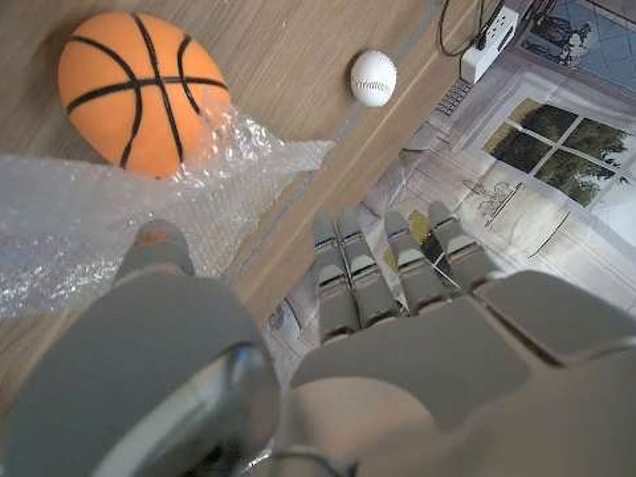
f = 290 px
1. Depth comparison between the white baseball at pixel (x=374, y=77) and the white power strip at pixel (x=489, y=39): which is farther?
I think the white power strip.
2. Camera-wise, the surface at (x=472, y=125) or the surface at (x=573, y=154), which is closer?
The surface at (x=573, y=154) is closer.
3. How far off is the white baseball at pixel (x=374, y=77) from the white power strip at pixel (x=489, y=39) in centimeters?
Close to 42.0 centimetres.
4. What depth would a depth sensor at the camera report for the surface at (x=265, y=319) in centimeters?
I'd say 83.1 centimetres.
